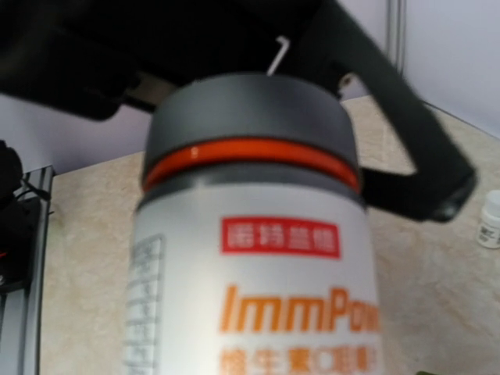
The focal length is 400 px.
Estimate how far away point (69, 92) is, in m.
0.092
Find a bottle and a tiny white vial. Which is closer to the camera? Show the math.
Bottle: at (252, 273), depth ≈ 5.7 cm
Tiny white vial: at (488, 230), depth ≈ 38.5 cm
Compare the depths: 5.7 < 38.5
Closer: bottle
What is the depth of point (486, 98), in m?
0.639
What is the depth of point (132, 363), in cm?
6.1
